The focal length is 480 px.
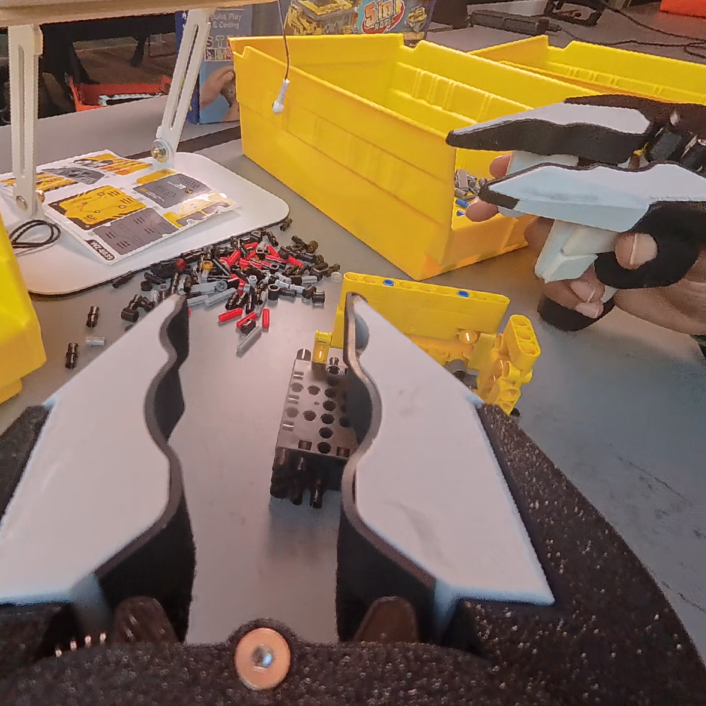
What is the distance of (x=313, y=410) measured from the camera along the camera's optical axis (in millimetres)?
217

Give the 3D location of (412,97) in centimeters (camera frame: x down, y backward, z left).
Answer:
(-28.1, -54.6, -5.8)

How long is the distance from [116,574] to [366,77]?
58.5 cm

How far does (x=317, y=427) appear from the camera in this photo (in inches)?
8.25

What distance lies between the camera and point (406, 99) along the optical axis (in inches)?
21.65

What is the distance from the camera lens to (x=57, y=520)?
6.5 cm

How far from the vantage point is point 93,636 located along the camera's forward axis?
0.198 ft

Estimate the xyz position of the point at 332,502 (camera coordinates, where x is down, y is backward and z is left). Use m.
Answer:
(0.065, -0.213, 0.011)

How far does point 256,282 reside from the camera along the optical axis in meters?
0.31

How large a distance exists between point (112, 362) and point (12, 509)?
39mm

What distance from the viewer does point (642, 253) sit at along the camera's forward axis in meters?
0.23

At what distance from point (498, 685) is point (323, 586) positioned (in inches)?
5.68

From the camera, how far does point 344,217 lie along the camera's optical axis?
1.298 ft

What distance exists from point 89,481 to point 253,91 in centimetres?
44.5

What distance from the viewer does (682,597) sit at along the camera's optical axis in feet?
0.70

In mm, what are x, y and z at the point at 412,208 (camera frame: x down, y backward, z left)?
(-97, -332, -35)
